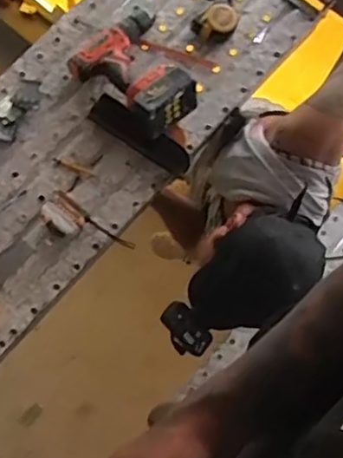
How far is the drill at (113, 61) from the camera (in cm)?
109.7
